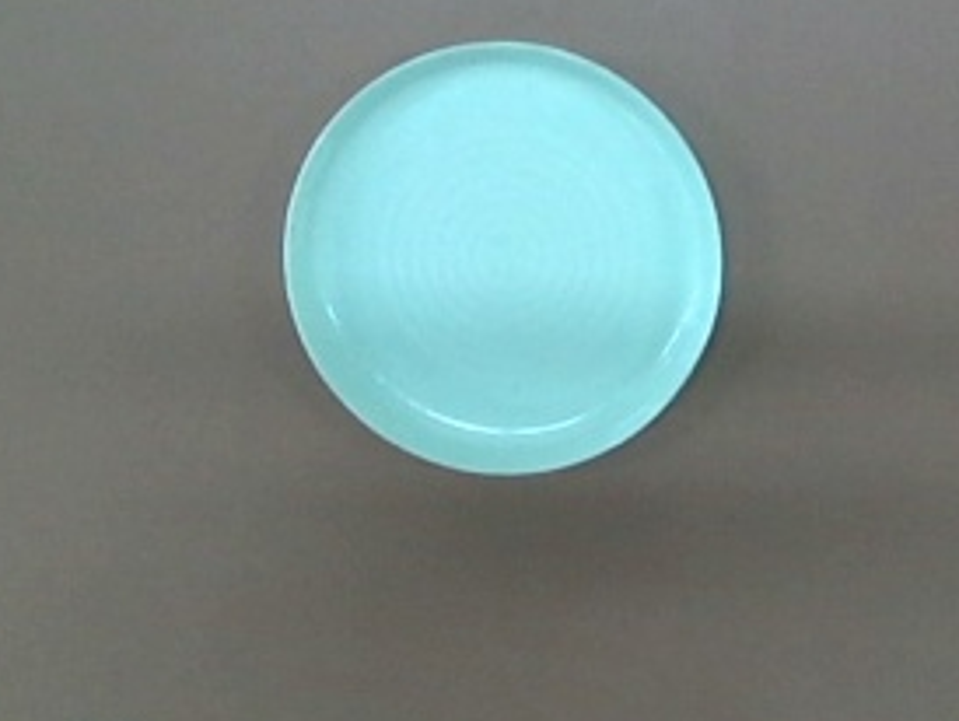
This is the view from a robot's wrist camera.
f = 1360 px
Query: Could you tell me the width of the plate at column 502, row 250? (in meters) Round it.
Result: Roughly 0.19 m.
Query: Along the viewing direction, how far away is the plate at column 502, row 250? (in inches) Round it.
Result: Looks like 23 in.
